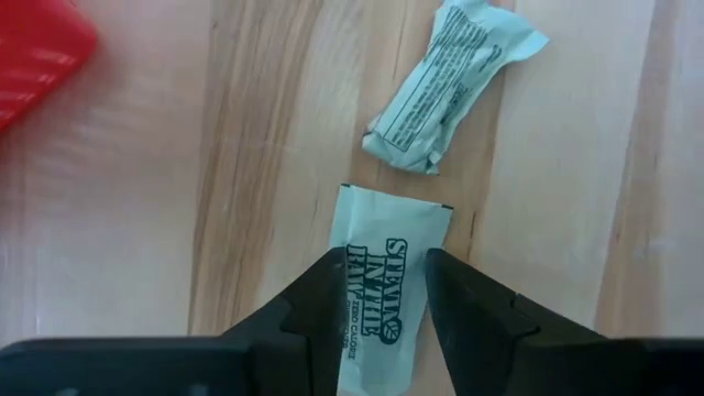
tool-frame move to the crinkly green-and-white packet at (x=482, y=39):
Right: 2.4 cm, up: 6.4 cm, forward: 0.8 cm.
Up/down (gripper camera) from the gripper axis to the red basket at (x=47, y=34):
Up.
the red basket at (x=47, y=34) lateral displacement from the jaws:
Left: 8.5 cm.
